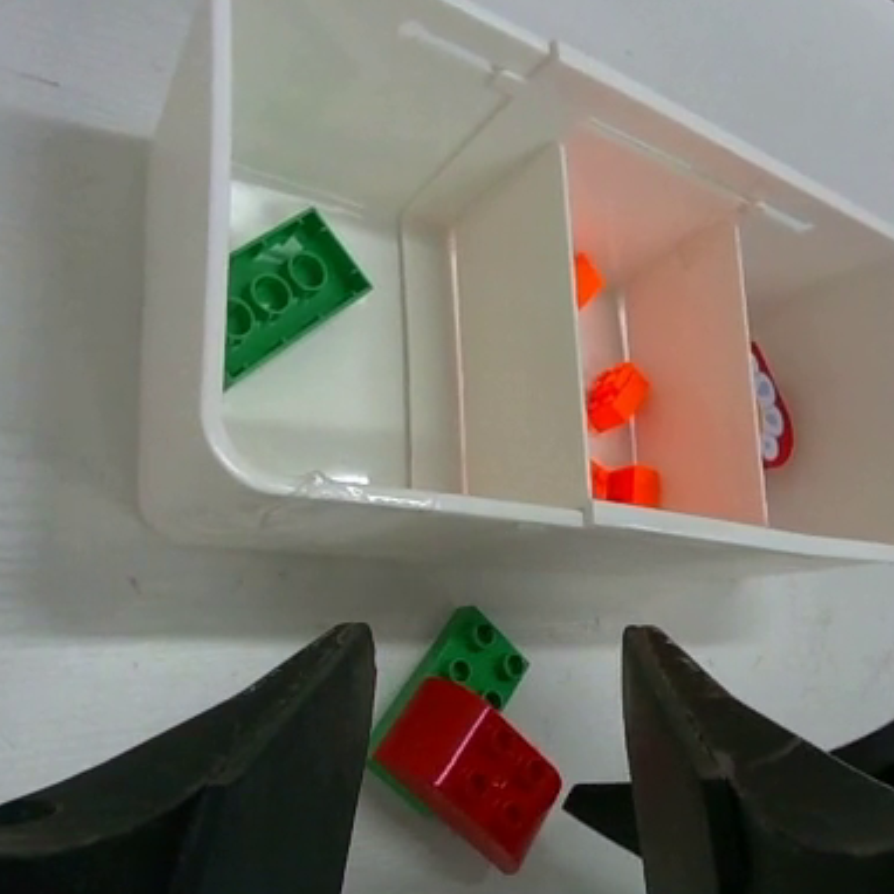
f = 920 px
Query: If the items were listed from top to bottom as they appear in the image, would the green brick @ (293, 279) come after the red lego @ (455, 752)?
Result: no
Query: With x set to the green brick @ (293, 279)'s center column, would img[:, :x] contain the red lego @ (455, 752)'s center?
Result: no
Query: Trimming the image upward from its lower edge, which of the green brick @ (293, 279) or the red lego @ (455, 752) is the first to be trimmed off?
Result: the red lego
Query: The arm nudges the red lego @ (455, 752) directly toward the green brick @ (293, 279). In which image direction does the red lego @ (455, 752) move, left or right?
Result: left
